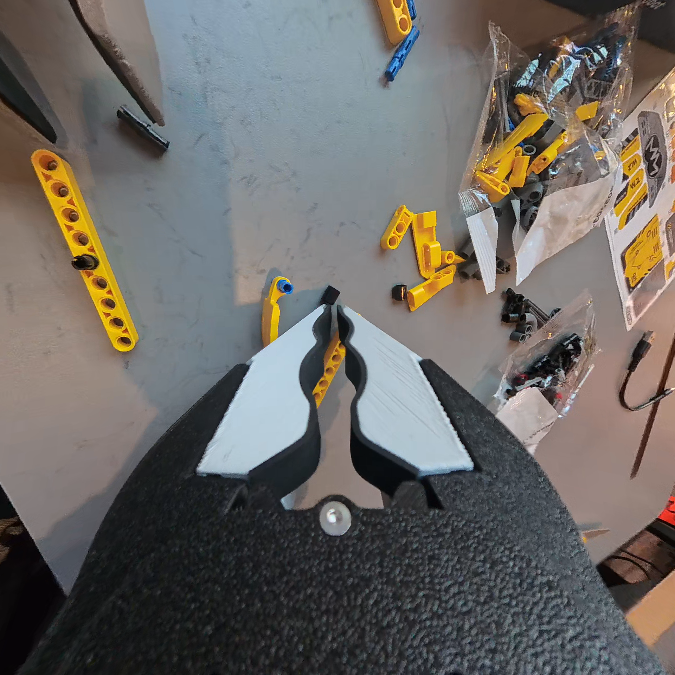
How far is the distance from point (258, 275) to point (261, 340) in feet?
0.108

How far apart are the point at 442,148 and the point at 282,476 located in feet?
0.587

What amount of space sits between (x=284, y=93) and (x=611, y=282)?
0.306 meters

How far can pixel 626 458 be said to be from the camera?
0.377 m

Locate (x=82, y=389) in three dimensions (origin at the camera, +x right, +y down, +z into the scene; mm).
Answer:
(-109, 22, 121)

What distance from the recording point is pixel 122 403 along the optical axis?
0.129 meters

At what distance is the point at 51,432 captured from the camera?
0.121 m

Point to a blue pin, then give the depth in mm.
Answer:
(284, 286), 123 mm

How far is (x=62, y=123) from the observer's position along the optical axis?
98 mm

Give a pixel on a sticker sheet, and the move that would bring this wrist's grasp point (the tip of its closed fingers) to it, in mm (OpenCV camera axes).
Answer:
(646,204), offset (265, -99, 89)

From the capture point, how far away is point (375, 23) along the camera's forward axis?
0.418 feet

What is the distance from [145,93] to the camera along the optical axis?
0.083 metres

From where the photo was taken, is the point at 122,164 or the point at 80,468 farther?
the point at 80,468

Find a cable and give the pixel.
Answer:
(641, 349)

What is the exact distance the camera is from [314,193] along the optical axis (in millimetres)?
137

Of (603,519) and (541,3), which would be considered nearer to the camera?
(541,3)

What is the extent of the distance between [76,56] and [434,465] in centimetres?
16.9

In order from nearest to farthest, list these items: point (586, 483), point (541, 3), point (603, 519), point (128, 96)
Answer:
1. point (128, 96)
2. point (541, 3)
3. point (586, 483)
4. point (603, 519)

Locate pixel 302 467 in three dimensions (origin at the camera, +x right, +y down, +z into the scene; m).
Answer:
(-0.009, 0.032, 0.071)

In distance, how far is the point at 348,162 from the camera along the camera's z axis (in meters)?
0.139
